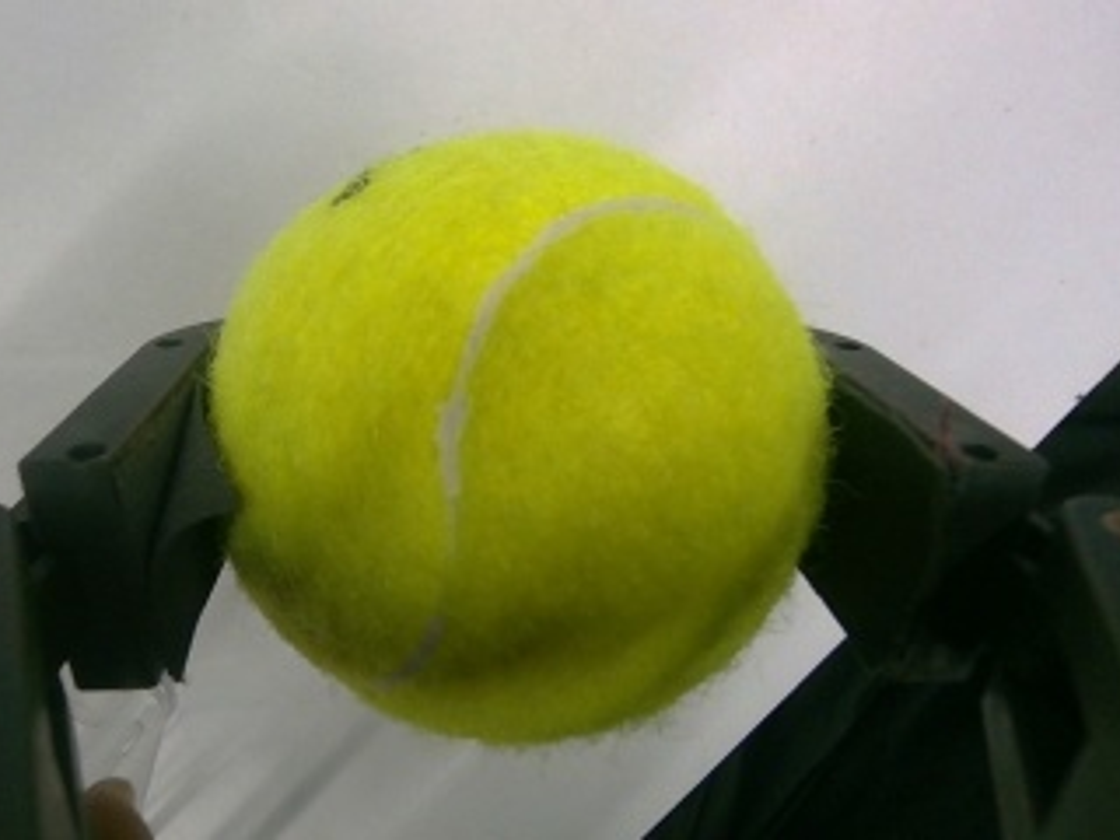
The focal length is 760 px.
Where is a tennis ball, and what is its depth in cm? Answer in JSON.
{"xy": [519, 386], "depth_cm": 7.0}
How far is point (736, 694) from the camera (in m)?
0.191
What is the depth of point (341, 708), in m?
0.172
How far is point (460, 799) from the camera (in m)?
0.184
